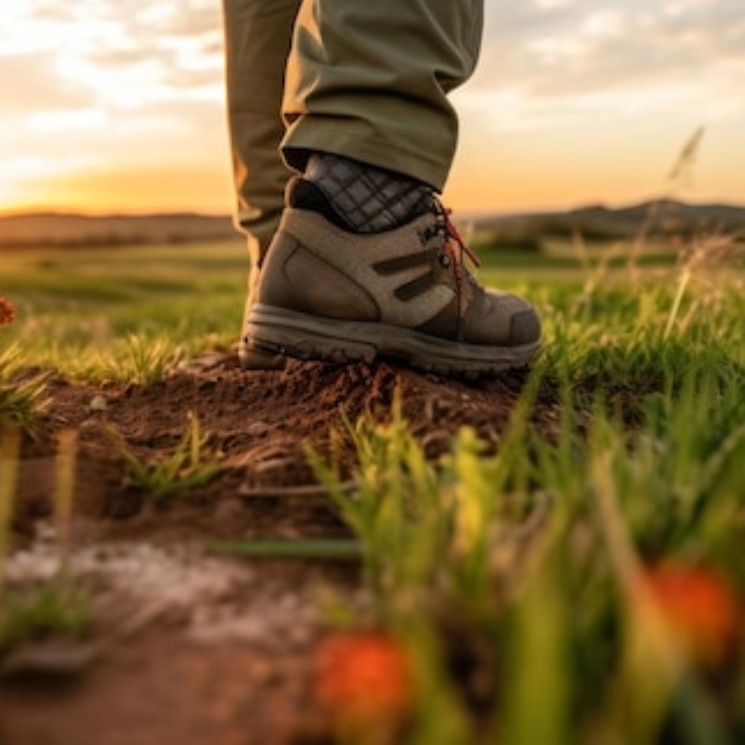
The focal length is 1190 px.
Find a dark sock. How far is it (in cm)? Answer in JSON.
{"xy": [369, 193], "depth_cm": 109.0}
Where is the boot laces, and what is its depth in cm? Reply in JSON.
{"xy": [456, 260], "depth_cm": 116.1}
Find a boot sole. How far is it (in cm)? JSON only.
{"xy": [375, 343], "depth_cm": 111.2}
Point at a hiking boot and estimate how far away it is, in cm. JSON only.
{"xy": [382, 297], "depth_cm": 110.4}
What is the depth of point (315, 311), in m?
1.105
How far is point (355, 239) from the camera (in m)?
1.094
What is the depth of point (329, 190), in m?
1.088
